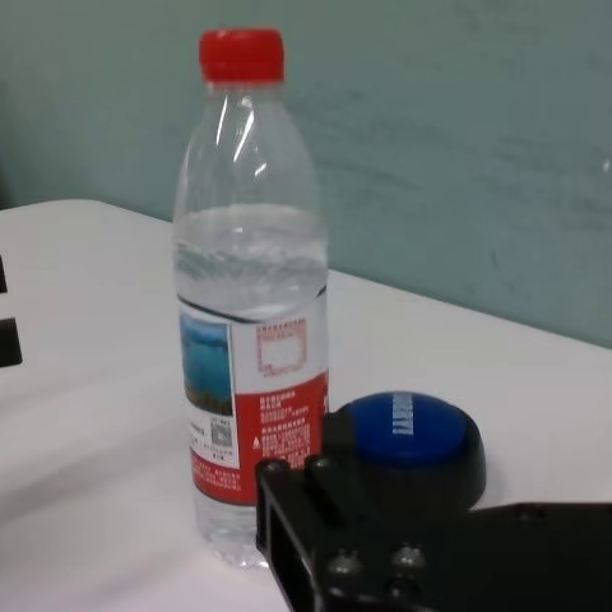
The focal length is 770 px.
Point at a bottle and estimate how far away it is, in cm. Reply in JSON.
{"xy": [250, 268], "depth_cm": 29.5}
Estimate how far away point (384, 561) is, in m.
0.11
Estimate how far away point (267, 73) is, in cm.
28.9
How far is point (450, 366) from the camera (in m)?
0.54
